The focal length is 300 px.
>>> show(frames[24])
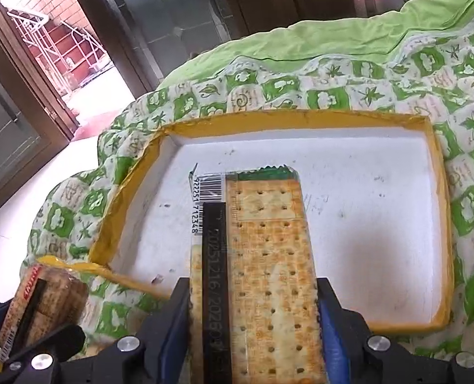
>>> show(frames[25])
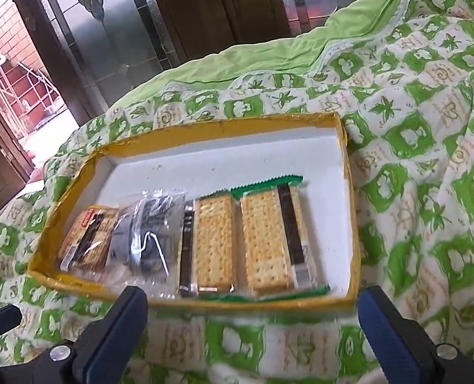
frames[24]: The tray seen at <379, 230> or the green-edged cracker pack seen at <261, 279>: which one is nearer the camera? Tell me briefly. That would be the green-edged cracker pack.
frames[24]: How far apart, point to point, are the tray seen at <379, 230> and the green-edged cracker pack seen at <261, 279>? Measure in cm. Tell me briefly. My estimate is 16.2 cm.
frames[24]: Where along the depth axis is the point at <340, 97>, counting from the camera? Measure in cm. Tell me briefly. Looks like 29.4 cm.
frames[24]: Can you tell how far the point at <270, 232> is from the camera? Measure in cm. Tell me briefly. The depth is 11.3 cm.
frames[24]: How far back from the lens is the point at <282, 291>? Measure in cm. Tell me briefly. It's about 9.9 cm away.
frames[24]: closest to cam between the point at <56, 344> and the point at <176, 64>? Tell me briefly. That would be the point at <56, 344>.
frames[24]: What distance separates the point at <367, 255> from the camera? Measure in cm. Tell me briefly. Depth: 21.5 cm.
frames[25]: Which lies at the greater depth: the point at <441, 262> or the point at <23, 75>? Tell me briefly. The point at <23, 75> is further.
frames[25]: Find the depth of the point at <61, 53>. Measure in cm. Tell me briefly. Maybe 107.8 cm.
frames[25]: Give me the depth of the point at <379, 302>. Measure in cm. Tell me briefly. It's 8.9 cm away.
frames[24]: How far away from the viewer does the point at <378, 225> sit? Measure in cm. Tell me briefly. Around 22.5 cm.
